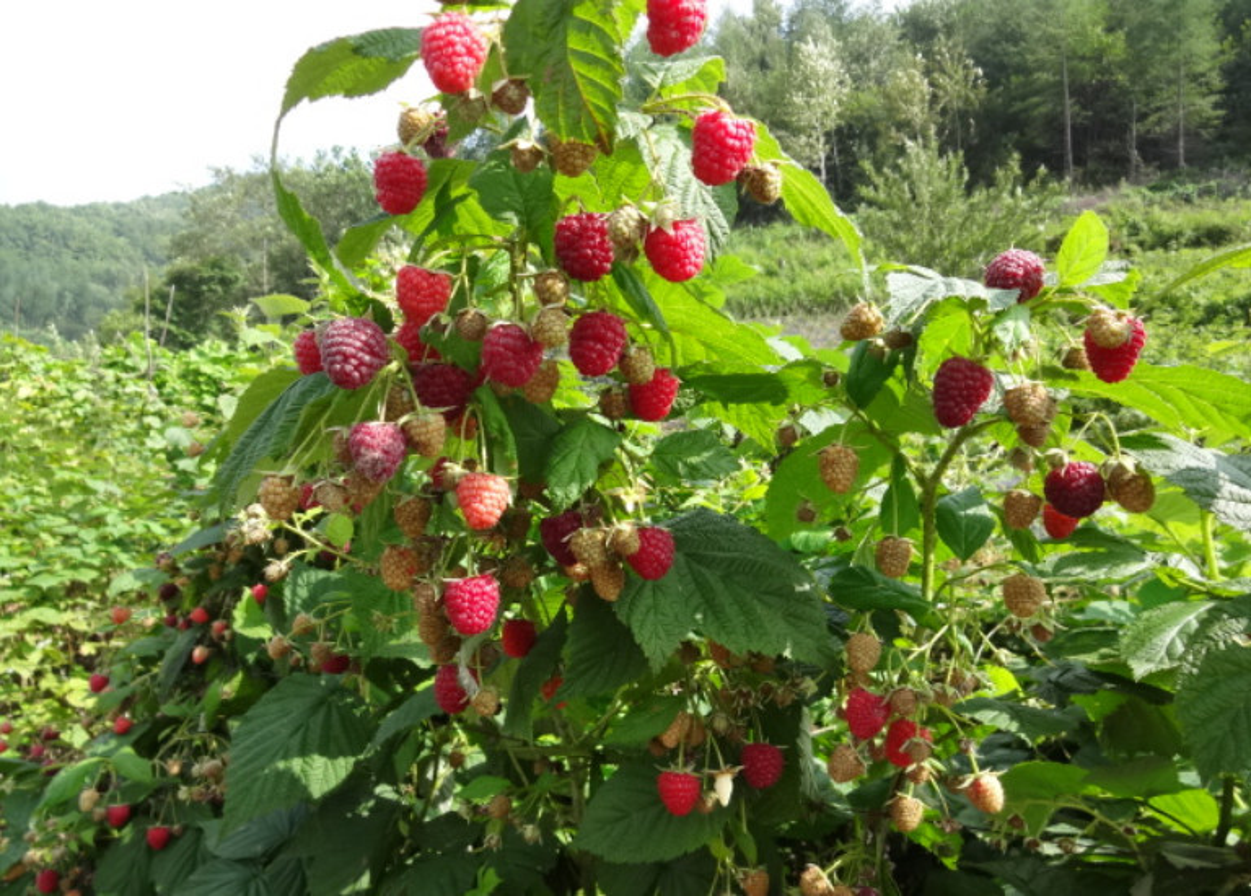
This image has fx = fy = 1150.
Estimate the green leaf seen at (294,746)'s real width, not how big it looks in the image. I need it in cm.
4.9
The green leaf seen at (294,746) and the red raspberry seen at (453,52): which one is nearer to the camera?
red raspberry
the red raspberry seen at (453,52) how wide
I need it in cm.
1.8
